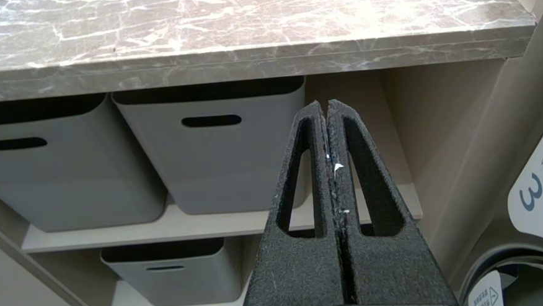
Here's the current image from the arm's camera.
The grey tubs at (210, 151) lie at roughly 0.584 metres from the camera.
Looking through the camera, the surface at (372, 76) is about 0.945 metres away.
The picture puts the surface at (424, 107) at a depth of 0.641 metres.
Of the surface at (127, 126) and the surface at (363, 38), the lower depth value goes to the surface at (363, 38).
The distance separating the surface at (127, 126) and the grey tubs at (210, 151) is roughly 0.122 metres.
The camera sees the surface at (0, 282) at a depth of 0.791 metres.
